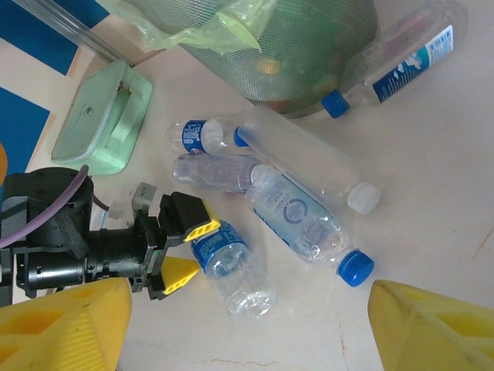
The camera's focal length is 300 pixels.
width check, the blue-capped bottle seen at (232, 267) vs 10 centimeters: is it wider No
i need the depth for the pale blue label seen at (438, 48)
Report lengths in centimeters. Roughly 31.6 centimeters
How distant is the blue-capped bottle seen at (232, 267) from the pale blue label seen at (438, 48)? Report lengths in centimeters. Roughly 33.2 centimeters
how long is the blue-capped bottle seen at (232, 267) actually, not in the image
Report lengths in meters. Roughly 0.115 meters
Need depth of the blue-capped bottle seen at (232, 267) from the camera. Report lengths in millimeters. Roughly 371 millimeters
